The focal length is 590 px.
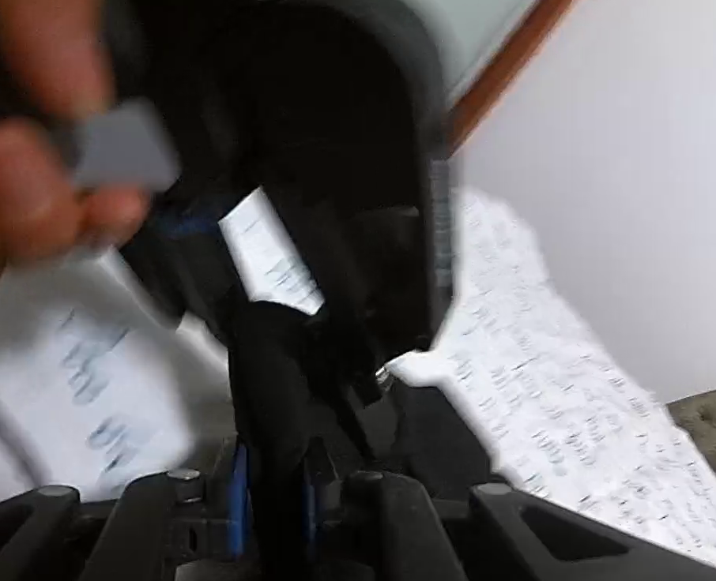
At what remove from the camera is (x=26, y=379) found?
170 millimetres

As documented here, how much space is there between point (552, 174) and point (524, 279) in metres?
0.581

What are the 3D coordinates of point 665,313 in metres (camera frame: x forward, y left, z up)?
(1.090, -0.632, -0.041)

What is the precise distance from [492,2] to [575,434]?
1065 mm

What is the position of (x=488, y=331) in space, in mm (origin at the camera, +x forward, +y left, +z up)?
(528, -119, -37)

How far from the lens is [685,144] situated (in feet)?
3.593

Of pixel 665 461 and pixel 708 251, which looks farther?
pixel 708 251

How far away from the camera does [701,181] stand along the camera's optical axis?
1073 mm

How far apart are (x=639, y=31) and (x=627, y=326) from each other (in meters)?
0.671

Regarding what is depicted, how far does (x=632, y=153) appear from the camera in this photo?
1.162m

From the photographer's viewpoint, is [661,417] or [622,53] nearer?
[661,417]

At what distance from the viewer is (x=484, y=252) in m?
0.737

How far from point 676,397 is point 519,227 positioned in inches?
20.97

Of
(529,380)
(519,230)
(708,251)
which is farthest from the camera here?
(708,251)

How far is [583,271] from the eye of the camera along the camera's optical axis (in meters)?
1.200

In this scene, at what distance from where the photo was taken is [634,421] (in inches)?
24.81

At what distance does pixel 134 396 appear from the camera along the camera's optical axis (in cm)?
19.9

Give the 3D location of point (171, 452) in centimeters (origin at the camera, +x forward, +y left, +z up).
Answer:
(19.1, 6.4, -5.6)

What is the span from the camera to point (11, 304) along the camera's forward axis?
0.610 feet

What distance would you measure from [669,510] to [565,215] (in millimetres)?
835

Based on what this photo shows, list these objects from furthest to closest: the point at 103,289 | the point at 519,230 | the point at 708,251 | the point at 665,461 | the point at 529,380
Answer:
the point at 708,251, the point at 519,230, the point at 665,461, the point at 529,380, the point at 103,289

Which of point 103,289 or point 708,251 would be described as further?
point 708,251

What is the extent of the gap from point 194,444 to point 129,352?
0.044m
